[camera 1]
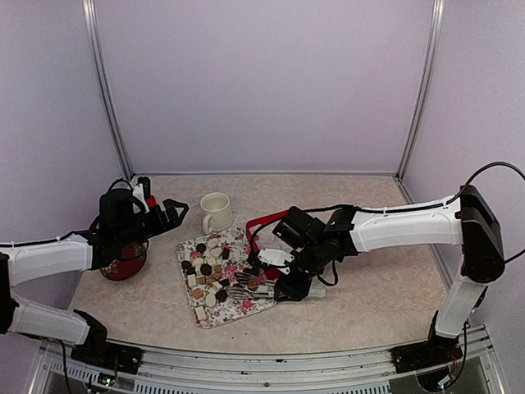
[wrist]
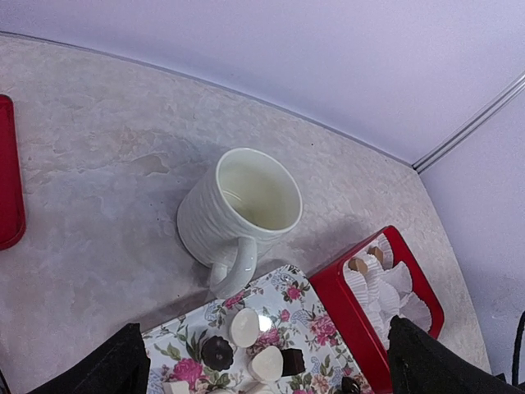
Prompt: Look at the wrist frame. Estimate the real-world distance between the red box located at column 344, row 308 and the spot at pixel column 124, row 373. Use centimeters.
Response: Around 25.7 cm.

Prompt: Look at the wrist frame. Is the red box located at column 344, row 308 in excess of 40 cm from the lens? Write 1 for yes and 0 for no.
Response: 0

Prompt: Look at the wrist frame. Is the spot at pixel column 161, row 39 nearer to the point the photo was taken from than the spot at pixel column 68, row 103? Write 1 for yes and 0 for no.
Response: 0

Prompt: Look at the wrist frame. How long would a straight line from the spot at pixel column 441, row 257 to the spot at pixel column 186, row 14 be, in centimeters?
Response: Roughly 73.4 cm.

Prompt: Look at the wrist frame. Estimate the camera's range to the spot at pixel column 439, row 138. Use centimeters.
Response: 77.1 cm or so.

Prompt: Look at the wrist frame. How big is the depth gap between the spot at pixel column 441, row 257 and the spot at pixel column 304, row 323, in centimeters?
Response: The gap is 31.1 cm.

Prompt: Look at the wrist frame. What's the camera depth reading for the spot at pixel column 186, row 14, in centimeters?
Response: Approximately 36.3 cm.

